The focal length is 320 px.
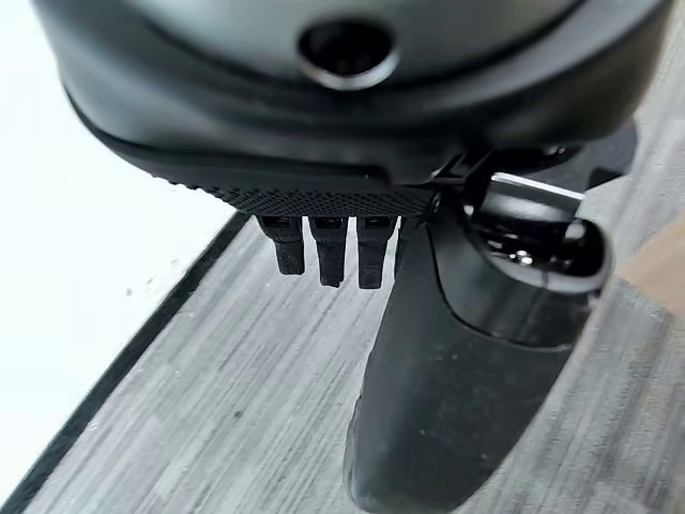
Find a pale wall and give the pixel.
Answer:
(95, 236)

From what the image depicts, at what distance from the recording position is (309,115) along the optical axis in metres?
0.050

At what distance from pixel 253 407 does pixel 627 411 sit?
0.672 metres

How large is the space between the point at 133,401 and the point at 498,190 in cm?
87.2

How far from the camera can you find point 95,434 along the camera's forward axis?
2.251ft

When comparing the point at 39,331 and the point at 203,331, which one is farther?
the point at 203,331

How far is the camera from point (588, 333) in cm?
59.4

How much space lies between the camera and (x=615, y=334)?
584 millimetres

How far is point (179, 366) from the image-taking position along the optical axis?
27.99 inches

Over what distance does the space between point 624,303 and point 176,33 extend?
30.14 inches

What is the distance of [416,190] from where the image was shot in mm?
68

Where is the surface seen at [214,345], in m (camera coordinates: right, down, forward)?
(-0.316, 0.169, 0.717)

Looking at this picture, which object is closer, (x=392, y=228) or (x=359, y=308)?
(x=392, y=228)

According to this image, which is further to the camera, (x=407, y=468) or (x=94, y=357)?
(x=94, y=357)

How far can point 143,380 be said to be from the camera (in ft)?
2.340

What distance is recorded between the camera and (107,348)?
0.696 metres

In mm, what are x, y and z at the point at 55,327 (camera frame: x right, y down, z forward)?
(-554, 107, 591)
